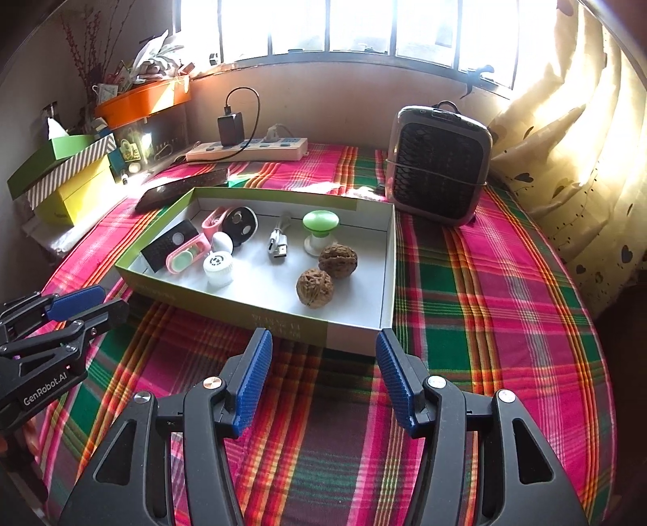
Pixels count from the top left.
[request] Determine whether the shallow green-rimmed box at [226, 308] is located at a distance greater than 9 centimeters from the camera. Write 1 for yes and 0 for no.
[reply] 1
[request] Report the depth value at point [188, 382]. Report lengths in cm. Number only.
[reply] 14.2
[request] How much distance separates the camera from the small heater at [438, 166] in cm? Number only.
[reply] 22.7
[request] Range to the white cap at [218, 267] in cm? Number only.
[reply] 19.3
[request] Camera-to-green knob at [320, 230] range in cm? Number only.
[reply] 21.0
